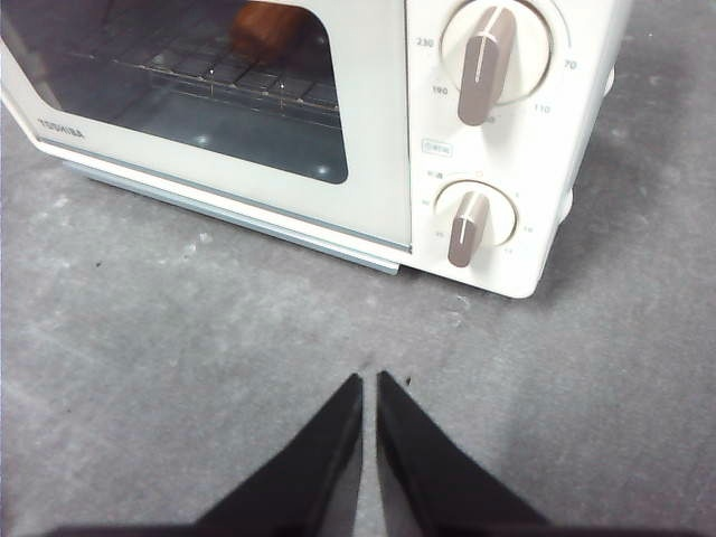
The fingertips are 127 mm off the tabletop.
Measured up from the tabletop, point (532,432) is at 0 mm.
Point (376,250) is 30 mm above the tabletop.
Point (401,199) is 71 mm above the tabletop.
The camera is 240 mm above the tabletop.
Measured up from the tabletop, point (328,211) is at 45 mm.
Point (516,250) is 63 mm above the tabletop.
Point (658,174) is 0 mm above the tabletop.
